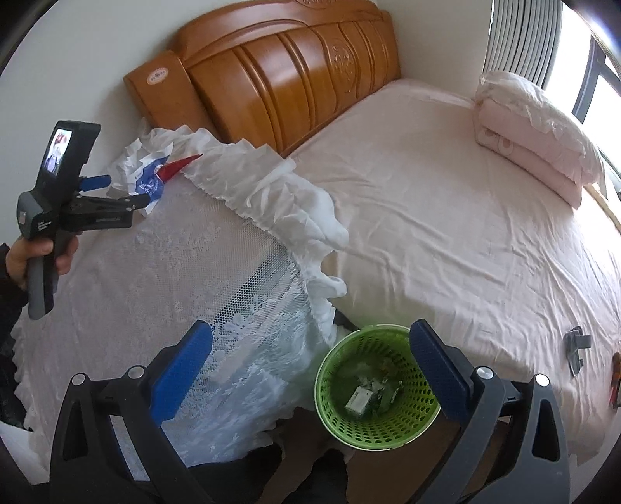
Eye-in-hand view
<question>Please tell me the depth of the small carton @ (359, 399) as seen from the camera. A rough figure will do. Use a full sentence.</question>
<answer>The small carton @ (359, 399) sits 493 mm from the camera.</answer>
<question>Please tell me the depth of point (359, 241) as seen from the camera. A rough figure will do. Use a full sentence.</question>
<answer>Point (359, 241) sits 591 mm from the camera.</answer>
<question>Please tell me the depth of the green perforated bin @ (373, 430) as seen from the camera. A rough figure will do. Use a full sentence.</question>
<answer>The green perforated bin @ (373, 430) sits 436 mm from the camera.</answer>
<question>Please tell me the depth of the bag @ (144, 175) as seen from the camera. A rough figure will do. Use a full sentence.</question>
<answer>The bag @ (144, 175) sits 266 mm from the camera.</answer>
